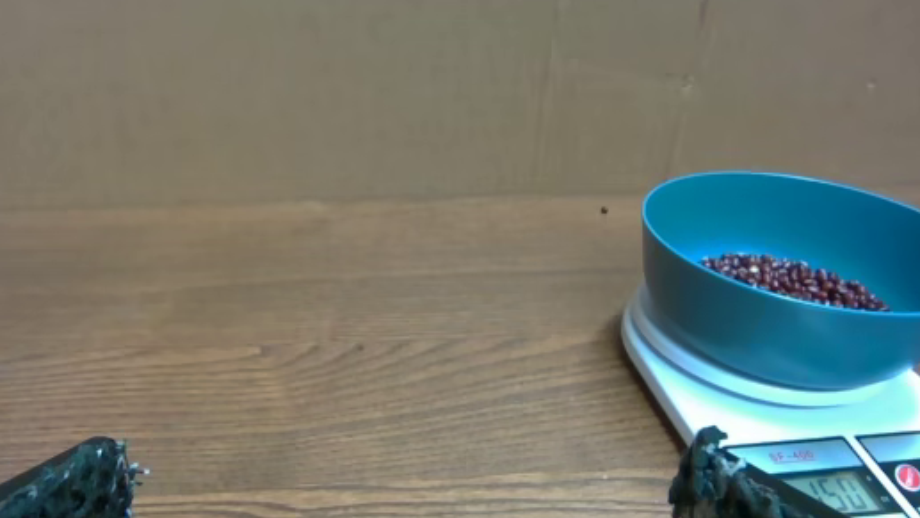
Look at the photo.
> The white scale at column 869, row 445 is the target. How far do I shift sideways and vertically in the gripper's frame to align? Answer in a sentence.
It's 9.2 inches right and 5.4 inches down in the gripper's frame.
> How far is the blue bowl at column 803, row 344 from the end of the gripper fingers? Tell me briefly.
Approximately 10.1 inches.
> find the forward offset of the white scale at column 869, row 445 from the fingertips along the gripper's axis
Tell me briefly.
6.0 inches ahead.
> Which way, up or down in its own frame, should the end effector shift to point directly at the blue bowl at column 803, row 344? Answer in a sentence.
For pointing at the blue bowl at column 803, row 344, the required vertical shift in the gripper's frame is down.
